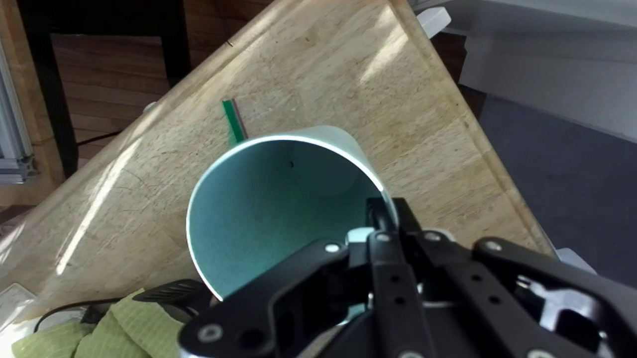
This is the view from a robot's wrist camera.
1. distance from camera to pixel (36, 221), in millimetres?
515 millimeters.
2. I need to know which is nearer the camera, pixel (480, 113) or pixel (423, 45).
Pixel (423, 45).
3. If I'm looking through this camera, how far away is pixel (467, 62), in millimetres?
1294 millimeters.
4. Pixel (387, 294) is it farther from camera than pixel (401, 103)?
Nope.
5. Is the gap between the camera and pixel (446, 62) smaller than 2000 millimeters?
Yep.
6. Not the pixel distance, the real one: how far is pixel (423, 45) from pixel (36, 221), in millimetres?
570 millimeters.
